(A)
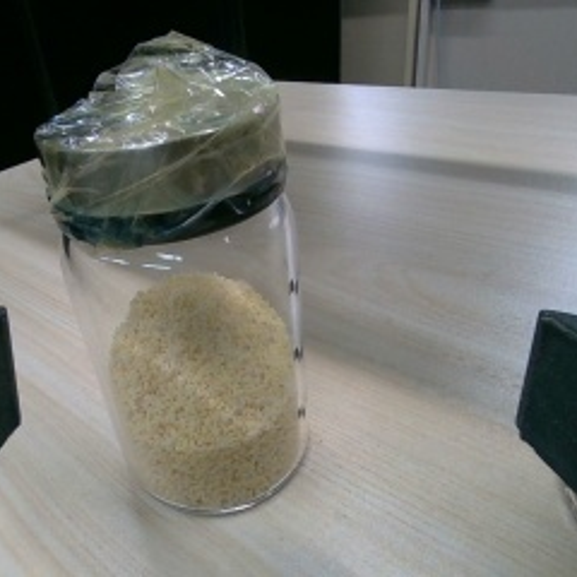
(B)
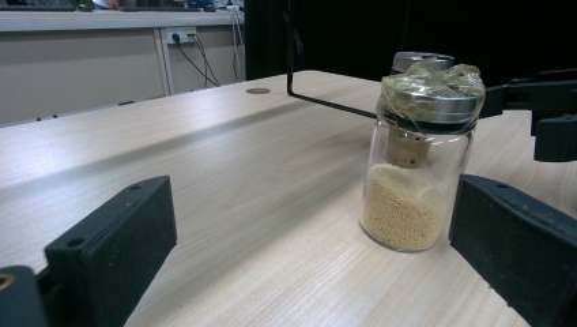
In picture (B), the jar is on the right.
